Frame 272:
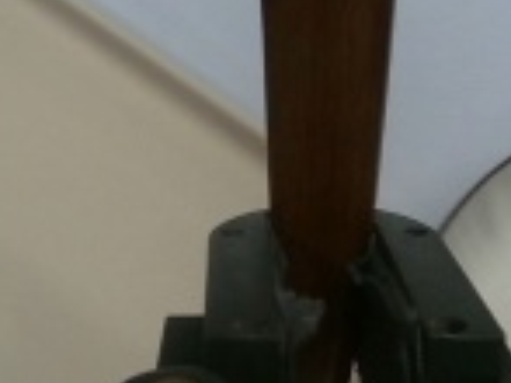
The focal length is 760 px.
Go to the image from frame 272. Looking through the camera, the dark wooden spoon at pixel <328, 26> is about 0.084 m away.
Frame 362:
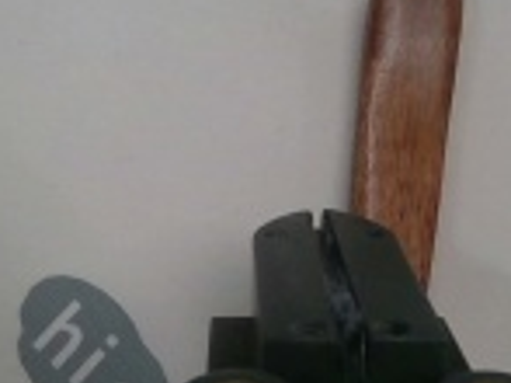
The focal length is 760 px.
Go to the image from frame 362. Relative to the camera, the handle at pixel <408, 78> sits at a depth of 0.135 m.
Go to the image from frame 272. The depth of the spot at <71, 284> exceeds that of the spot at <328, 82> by 0.156 m.
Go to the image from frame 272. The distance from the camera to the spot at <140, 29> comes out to 0.283 m.
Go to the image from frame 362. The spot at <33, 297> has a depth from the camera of 0.128 m.
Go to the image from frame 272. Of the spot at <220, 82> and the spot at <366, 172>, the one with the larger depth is the spot at <220, 82>.
